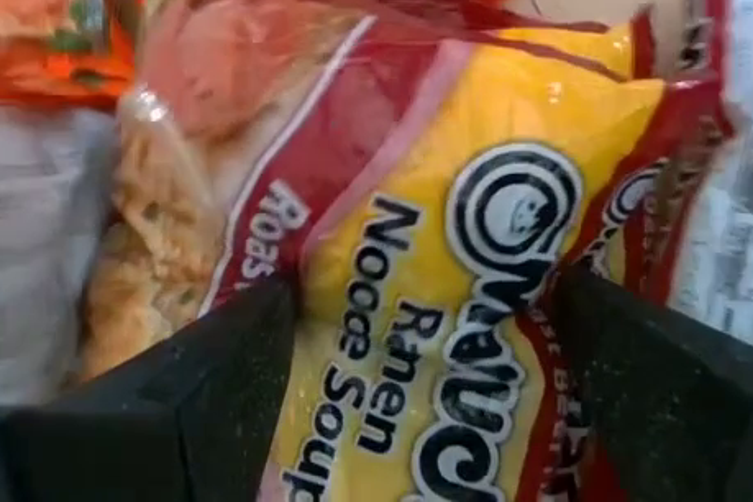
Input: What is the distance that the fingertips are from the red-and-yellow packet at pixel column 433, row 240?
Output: 2.1 cm
